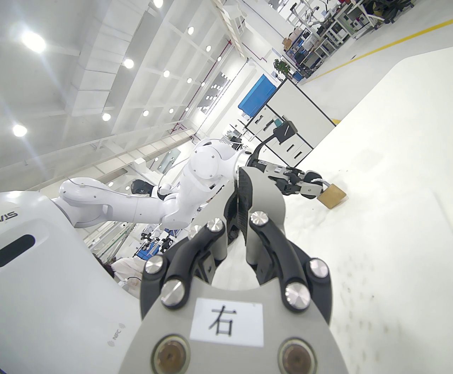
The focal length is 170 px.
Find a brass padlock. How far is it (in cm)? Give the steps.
Position in the image: (332, 195)
Edges: (318, 200), (332, 184)
Size in pixels = sqrt((332 - 318)^2 + (200 - 184)^2) = 21 px
True size ≈ 4.0 cm
Distance = focal length * true size / size in pixels = 170 * 4.0 / 21 = 32.4 cm
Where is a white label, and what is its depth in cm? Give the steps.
Position in the image: (219, 321)
Edges: (192, 319), (263, 325)
Size in pixels = sqrt((263 - 192)^2 + (325 - 319)^2) = 71 px
True size ≈ 2.2 cm
Distance = focal length * true size / size in pixels = 170 * 2.2 / 71 = 5.3 cm
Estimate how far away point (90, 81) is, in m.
3.127
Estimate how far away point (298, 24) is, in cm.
511.8
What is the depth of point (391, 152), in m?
0.288
